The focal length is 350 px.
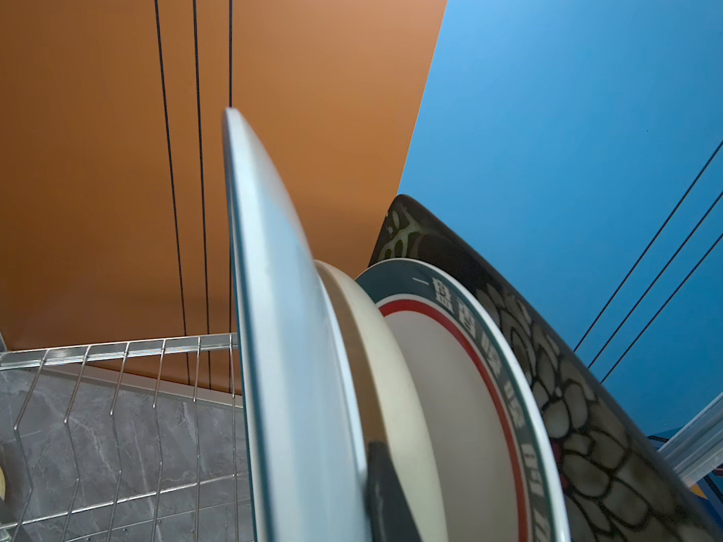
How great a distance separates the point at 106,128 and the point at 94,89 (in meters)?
0.039

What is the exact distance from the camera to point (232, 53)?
345 mm

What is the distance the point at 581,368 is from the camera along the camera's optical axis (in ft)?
0.355

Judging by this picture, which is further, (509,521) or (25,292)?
(25,292)

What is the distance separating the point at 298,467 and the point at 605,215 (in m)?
0.480

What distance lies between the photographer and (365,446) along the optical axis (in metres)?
0.094

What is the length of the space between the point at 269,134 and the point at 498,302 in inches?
13.06

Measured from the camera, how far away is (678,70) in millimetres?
343

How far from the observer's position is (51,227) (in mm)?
459

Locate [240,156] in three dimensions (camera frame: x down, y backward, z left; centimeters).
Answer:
(-2.7, -8.4, 3.0)

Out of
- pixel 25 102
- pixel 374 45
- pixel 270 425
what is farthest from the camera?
pixel 25 102

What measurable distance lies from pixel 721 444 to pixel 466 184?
591 mm

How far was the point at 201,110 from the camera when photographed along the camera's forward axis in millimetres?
375

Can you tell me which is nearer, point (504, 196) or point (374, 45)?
point (374, 45)

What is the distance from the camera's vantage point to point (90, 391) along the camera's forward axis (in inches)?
21.46

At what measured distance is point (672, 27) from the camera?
32.5cm

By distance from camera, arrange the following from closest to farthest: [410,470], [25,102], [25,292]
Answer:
[410,470] → [25,102] → [25,292]

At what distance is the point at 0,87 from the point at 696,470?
110.8 centimetres

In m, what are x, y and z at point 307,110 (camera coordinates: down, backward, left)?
(-0.164, -0.372, 0.060)

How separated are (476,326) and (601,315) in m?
0.469

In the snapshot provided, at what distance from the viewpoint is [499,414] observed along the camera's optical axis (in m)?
0.133

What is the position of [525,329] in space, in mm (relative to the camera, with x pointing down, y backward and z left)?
(20, -129, -60)

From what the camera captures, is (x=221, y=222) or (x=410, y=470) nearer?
(x=410, y=470)
